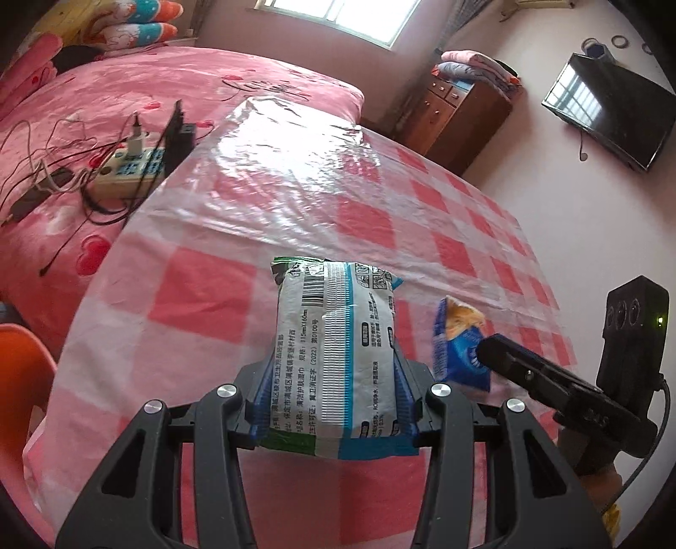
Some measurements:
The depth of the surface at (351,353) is 10 cm.
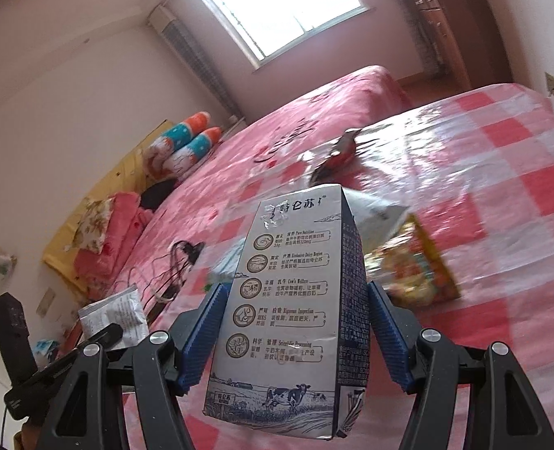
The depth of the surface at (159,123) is 241 cm.
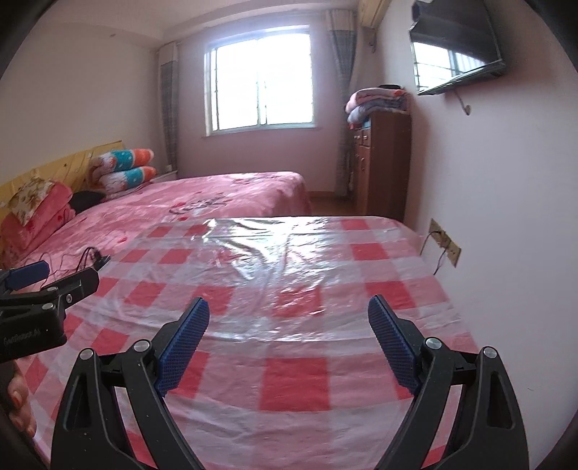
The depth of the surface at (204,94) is 231 cm.
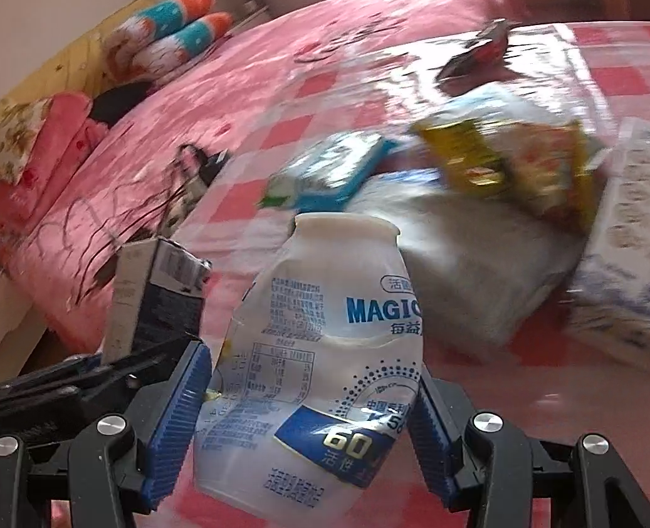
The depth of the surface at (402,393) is 9 cm.
